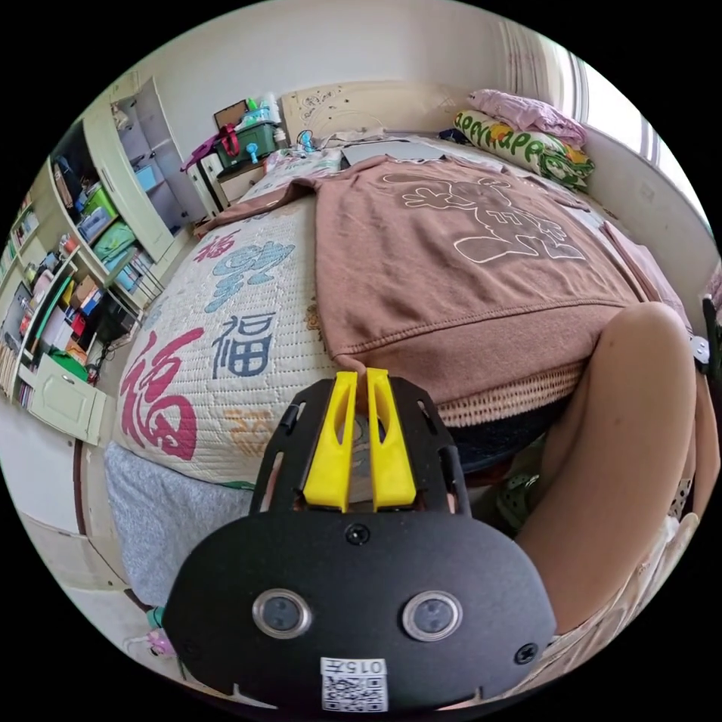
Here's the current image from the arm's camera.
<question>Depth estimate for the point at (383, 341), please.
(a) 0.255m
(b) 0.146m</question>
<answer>a</answer>
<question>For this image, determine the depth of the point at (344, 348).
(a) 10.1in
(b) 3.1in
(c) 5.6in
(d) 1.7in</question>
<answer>a</answer>
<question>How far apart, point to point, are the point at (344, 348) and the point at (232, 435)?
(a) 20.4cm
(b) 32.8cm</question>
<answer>a</answer>
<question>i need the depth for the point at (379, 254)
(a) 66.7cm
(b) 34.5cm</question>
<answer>b</answer>
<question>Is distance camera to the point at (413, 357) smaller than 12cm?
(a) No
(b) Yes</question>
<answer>a</answer>
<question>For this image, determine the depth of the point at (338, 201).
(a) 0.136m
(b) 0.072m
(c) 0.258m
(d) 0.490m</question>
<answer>d</answer>
